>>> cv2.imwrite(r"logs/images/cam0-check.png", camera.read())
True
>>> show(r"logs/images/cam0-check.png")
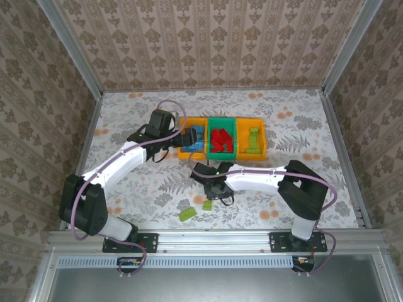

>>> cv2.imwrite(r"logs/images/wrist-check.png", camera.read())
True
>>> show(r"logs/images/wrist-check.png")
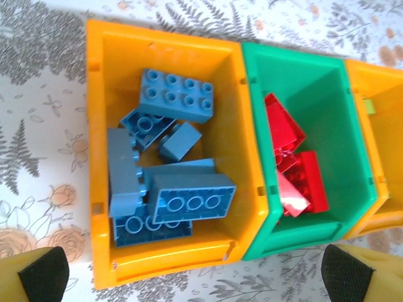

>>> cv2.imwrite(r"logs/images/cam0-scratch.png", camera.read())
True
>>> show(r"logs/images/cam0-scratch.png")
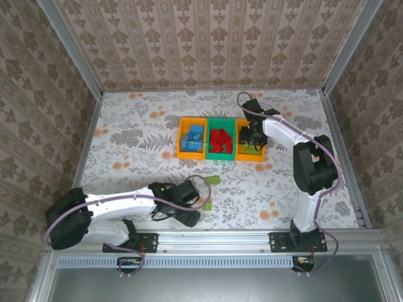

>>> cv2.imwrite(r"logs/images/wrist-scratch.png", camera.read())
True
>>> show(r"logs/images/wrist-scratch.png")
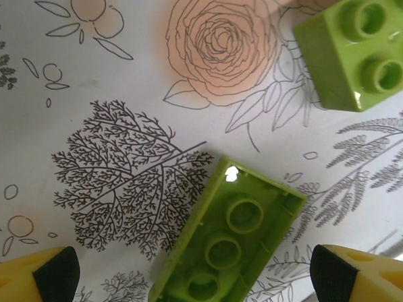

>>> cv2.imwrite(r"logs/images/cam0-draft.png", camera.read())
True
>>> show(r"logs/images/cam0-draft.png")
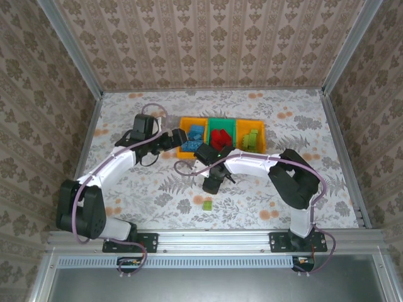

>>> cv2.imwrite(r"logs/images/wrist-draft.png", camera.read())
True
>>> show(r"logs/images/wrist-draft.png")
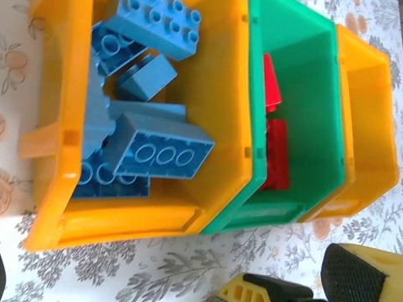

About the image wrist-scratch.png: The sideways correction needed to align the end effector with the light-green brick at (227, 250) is 0.012 m to the right.
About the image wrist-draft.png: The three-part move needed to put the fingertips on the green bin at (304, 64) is 0.134 m to the right, 0.004 m up and 0.232 m forward.
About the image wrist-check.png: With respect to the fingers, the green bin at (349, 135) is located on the right.
